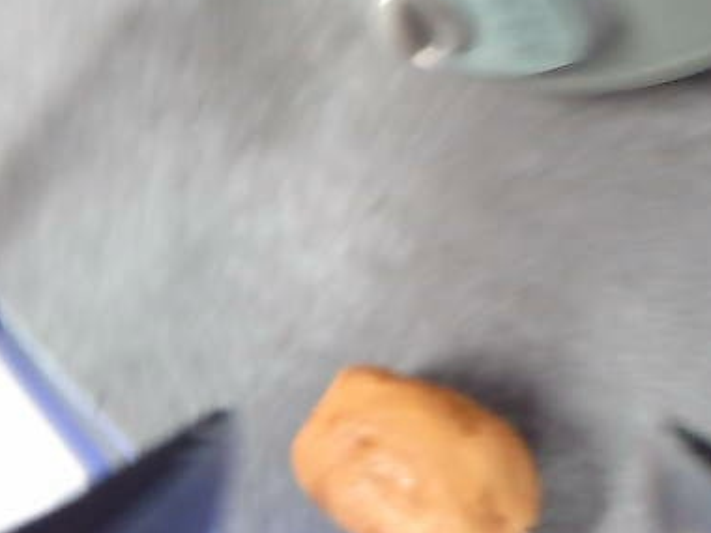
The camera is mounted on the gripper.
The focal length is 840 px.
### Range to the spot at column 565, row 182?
The depth at the spot at column 565, row 182 is 12.8 inches.

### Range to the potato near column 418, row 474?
The depth at the potato near column 418, row 474 is 10.5 inches.

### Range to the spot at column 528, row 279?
The depth at the spot at column 528, row 279 is 12.6 inches.

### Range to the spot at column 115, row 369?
The depth at the spot at column 115, row 369 is 16.8 inches.

